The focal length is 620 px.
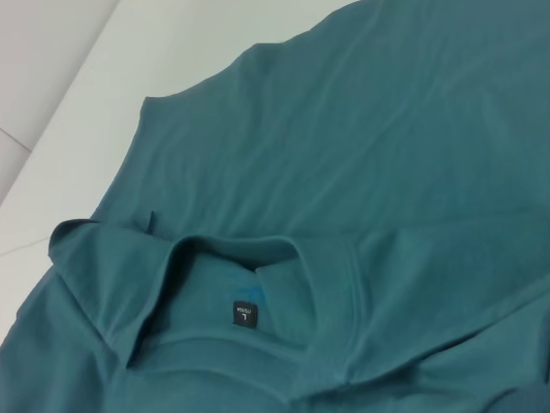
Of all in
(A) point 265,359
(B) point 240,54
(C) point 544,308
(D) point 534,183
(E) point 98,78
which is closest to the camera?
(C) point 544,308

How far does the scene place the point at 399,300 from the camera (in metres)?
0.30

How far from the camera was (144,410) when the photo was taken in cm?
38.6

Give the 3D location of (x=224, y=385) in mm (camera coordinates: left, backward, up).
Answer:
(28, -350, -100)

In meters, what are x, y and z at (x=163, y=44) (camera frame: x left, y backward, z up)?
(0.142, -0.808, 0.206)

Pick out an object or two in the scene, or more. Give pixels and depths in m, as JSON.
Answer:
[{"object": "collar label", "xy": [243, 314], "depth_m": 0.375}]

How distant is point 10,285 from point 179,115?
25.6 centimetres

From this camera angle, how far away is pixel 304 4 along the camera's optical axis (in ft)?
1.95

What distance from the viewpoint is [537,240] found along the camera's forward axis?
275 mm

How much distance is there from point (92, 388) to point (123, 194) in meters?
0.22

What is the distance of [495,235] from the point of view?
291mm

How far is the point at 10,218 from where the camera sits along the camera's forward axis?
809mm

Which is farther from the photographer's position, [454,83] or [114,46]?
[114,46]

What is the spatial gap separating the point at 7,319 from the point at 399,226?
0.45 meters

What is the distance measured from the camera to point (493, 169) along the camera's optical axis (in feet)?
1.04

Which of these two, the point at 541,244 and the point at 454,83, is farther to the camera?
the point at 454,83

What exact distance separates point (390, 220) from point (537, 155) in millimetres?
81

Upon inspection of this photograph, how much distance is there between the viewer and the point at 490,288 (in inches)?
10.81
